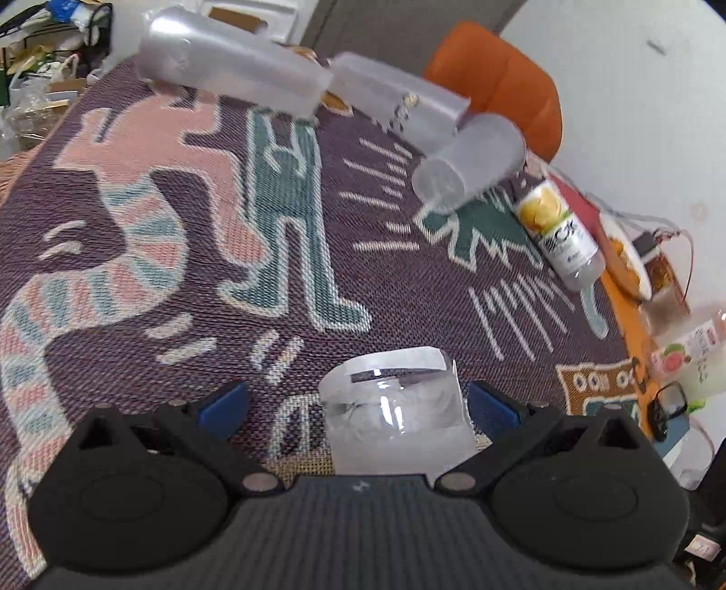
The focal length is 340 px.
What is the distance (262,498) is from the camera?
0.179 ft

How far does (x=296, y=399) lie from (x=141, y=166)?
0.189m

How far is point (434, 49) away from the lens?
1.260 m

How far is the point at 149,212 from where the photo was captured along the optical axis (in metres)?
0.177

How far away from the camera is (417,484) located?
60 millimetres

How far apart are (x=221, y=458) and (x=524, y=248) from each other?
0.355 meters

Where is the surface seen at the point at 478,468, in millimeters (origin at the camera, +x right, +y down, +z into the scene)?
(26, 36, 64)

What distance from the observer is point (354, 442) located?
125 millimetres

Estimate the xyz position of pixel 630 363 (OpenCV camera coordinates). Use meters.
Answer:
(0.342, 0.076, 0.322)

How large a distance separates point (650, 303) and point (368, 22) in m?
1.523

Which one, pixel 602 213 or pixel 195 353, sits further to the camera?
pixel 602 213

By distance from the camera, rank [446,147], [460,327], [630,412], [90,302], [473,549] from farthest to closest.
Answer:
1. [630,412]
2. [446,147]
3. [460,327]
4. [90,302]
5. [473,549]

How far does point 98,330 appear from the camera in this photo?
135 millimetres

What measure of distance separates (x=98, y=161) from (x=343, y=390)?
22.9 cm

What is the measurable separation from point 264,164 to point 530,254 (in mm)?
286

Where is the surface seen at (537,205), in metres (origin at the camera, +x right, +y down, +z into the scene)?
(0.195, -0.107, 0.322)

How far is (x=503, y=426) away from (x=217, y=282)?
159 millimetres

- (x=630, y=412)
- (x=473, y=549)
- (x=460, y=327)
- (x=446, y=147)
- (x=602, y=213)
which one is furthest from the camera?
(x=602, y=213)

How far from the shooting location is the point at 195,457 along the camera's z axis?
0.067m

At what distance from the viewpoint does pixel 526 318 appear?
0.926ft

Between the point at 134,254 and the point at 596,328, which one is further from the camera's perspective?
the point at 596,328

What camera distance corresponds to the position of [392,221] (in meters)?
0.261

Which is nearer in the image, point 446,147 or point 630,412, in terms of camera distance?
point 446,147
